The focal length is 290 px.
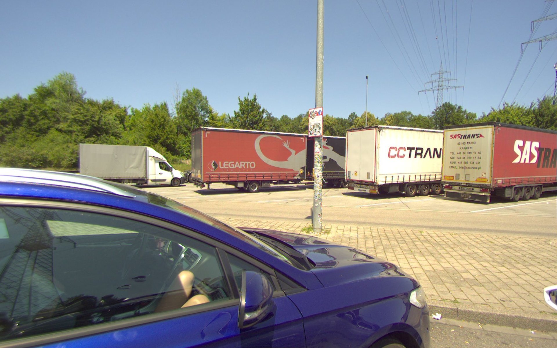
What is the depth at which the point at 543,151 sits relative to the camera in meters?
17.4

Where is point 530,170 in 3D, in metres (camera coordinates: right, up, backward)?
(14.60, 0.33, -16.68)

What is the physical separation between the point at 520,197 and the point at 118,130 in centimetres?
4246

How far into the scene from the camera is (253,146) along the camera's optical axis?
19021mm

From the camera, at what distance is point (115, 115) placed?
145 feet

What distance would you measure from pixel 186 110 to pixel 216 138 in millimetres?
25161

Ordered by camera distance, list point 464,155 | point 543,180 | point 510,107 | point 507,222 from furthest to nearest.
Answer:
point 510,107 > point 543,180 > point 464,155 > point 507,222

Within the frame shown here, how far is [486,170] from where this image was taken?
14072mm

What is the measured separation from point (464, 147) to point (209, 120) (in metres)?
34.1

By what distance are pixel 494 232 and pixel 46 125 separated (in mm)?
58453

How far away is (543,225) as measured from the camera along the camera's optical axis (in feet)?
28.3

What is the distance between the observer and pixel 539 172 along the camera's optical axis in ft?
56.7

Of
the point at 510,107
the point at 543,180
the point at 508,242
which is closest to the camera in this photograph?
the point at 508,242

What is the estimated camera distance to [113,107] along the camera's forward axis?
143ft

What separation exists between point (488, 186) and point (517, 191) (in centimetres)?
244

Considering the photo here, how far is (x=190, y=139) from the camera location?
19215mm

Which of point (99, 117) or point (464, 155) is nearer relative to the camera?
point (464, 155)

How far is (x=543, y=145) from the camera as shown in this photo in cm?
1735

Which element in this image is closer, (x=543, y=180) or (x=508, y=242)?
(x=508, y=242)

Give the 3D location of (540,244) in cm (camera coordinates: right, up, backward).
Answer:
(513, -130, -565)

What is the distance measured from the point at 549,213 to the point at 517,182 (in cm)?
490

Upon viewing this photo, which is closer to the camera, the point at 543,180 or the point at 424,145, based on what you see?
the point at 424,145

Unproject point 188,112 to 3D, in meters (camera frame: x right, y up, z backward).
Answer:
(-12.99, 8.56, -40.34)
